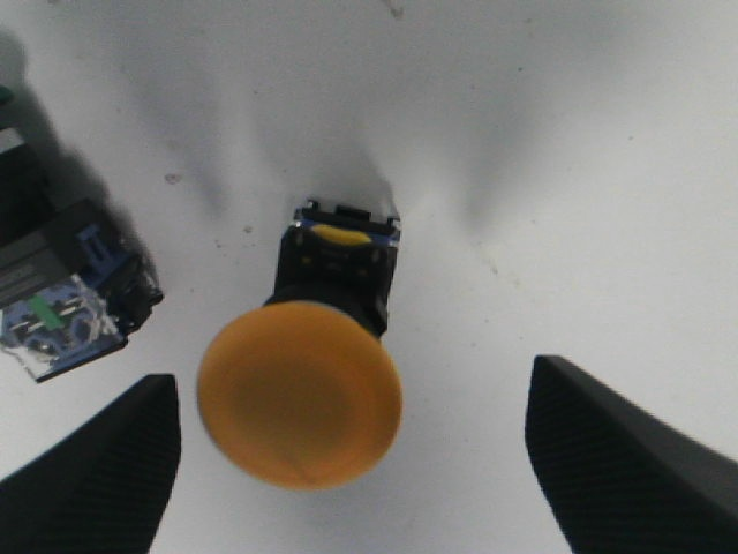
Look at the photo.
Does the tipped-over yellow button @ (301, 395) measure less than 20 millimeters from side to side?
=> no
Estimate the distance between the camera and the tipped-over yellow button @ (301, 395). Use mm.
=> Roughly 103 millimeters.
